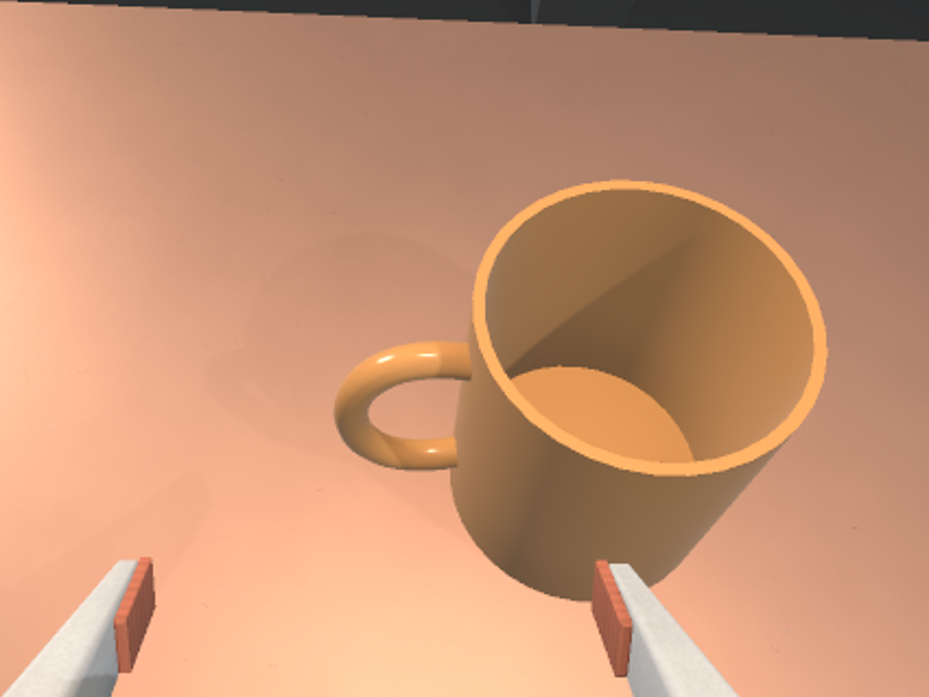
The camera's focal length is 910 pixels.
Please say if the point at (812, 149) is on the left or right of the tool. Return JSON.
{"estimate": "right"}
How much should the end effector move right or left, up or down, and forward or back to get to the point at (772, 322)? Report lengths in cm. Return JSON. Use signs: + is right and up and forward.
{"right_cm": 10.6, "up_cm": 1.3, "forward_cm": 9.9}
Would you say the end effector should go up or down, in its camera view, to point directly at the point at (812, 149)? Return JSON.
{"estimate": "up"}
